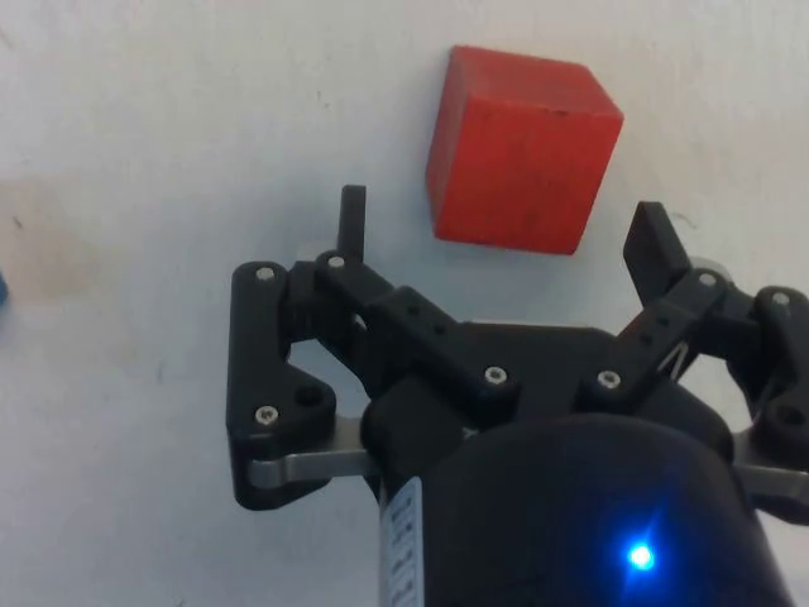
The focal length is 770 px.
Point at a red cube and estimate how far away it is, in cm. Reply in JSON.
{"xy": [529, 125], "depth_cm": 22.9}
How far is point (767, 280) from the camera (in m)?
0.332
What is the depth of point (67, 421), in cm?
35.4
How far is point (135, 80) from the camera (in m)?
0.266
